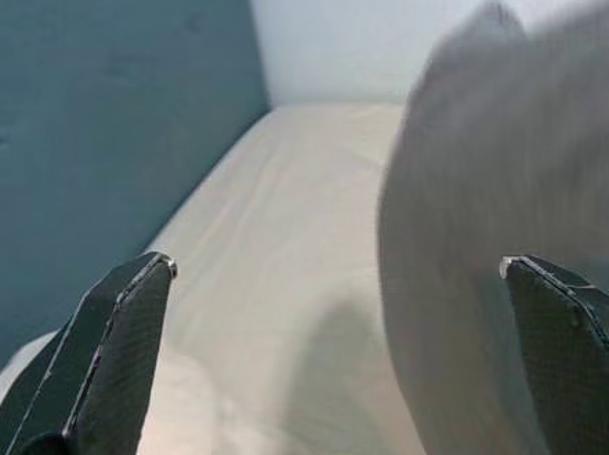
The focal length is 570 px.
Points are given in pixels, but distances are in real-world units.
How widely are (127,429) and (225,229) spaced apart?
0.782m

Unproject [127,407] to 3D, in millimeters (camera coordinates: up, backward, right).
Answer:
(-27, -86, -27)

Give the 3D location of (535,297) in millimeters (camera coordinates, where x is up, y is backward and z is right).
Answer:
(-12, -100, 41)

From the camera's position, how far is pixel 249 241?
2.725 feet

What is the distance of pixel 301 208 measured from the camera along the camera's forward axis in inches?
33.92

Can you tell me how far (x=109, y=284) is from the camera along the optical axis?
94 mm

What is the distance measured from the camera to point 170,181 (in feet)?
2.932

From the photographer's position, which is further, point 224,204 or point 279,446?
point 224,204

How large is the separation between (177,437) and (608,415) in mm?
419

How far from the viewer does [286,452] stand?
502 millimetres

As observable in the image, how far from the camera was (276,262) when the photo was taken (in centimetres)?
78.9

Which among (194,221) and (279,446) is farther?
(194,221)

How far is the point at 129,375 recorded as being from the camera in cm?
8.7

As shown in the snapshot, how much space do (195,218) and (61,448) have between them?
2.760 feet

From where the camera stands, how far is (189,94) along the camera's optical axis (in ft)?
2.985

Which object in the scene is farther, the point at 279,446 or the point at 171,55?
the point at 171,55

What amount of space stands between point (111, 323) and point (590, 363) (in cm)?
6.9

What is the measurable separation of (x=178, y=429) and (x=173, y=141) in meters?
0.538

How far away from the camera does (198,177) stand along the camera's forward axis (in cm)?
95.5

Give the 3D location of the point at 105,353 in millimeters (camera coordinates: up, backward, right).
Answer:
(-17, -79, -27)

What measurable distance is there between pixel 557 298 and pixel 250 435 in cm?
44.5
